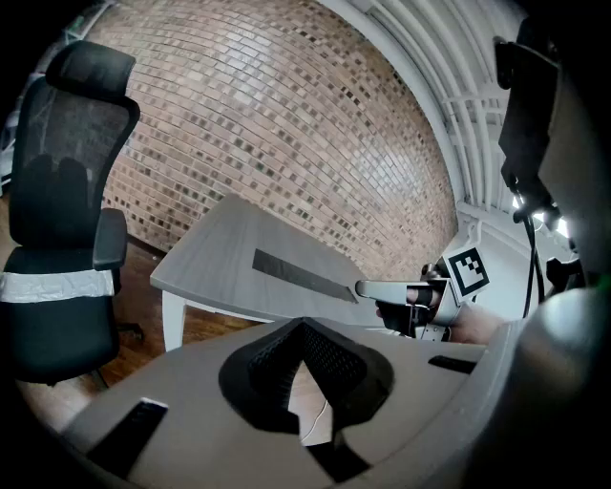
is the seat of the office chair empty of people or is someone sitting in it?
no one is sitting in it
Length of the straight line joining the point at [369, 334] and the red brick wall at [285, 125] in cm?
101.3 centimeters
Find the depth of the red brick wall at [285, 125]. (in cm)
72.4 centimeters
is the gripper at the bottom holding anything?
no, it doesn't seem to be holding anything
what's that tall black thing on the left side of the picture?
it's a black office chair with a mesh back and a headrest.
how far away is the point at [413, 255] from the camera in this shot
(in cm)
177.7 centimeters
